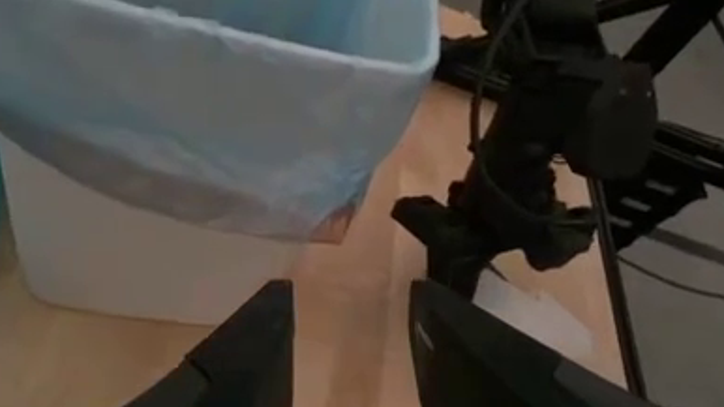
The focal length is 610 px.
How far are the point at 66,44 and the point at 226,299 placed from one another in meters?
0.256

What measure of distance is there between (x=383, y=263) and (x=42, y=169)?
1.075ft

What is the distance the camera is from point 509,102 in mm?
448

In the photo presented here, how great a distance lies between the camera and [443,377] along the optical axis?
8.8cm

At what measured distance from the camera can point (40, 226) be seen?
36.0 centimetres

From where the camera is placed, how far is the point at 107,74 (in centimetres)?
23.3

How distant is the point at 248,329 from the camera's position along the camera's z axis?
0.082m

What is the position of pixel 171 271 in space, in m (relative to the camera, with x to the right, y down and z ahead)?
(-0.130, 0.046, 0.401)

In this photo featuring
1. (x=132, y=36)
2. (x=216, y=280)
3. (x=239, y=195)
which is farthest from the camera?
(x=216, y=280)

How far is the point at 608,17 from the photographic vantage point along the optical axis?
70.1cm

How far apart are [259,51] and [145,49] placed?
1.74 inches

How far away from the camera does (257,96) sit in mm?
248

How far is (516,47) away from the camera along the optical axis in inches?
17.31

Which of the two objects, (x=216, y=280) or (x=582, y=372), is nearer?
(x=582, y=372)

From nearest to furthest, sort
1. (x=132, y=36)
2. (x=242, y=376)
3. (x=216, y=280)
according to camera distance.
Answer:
(x=242, y=376) → (x=132, y=36) → (x=216, y=280)

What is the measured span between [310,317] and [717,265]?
1.973 metres

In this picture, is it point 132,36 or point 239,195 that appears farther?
point 239,195

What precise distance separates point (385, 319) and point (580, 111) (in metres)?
0.238

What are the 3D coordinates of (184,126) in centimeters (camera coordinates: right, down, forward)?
(-7.6, -3.3, 25.4)

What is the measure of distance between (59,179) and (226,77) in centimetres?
14.7

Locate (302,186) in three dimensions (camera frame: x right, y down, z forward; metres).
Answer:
(-0.028, -0.008, 0.282)

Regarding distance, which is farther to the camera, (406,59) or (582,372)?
(406,59)

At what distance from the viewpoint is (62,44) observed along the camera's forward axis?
224 mm
